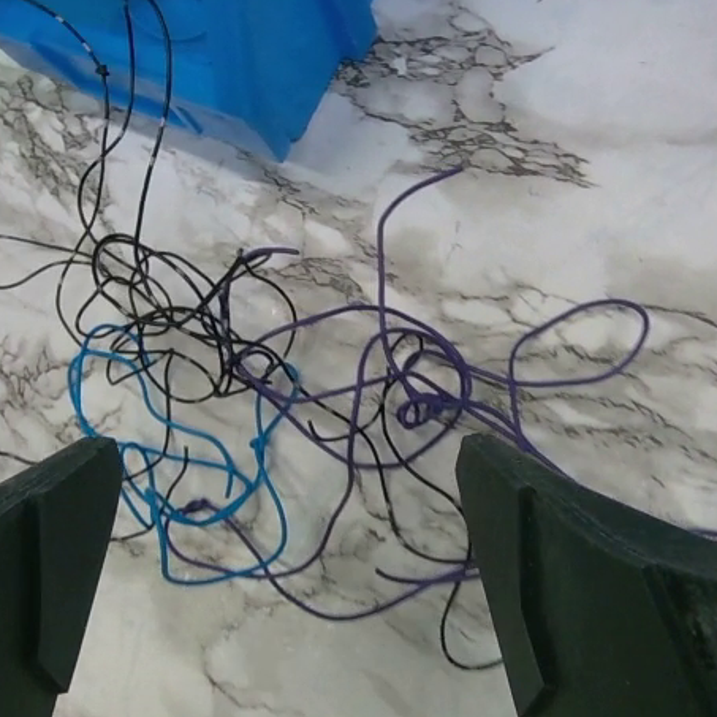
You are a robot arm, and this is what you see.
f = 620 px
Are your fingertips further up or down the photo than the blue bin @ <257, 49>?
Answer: down
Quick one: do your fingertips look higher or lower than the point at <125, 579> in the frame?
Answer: higher
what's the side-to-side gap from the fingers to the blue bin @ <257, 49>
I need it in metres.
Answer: 0.011 metres to the left
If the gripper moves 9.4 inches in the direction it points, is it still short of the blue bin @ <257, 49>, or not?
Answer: no
